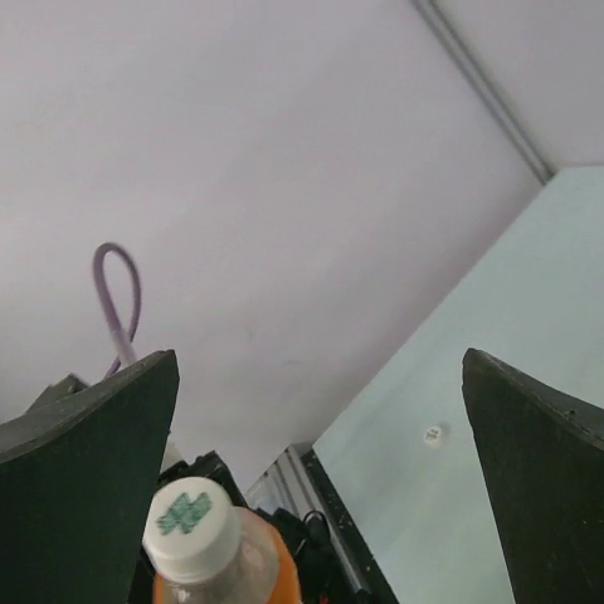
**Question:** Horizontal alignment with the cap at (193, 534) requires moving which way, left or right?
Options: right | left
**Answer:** left

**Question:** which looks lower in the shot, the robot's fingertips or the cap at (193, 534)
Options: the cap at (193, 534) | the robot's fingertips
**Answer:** the cap at (193, 534)

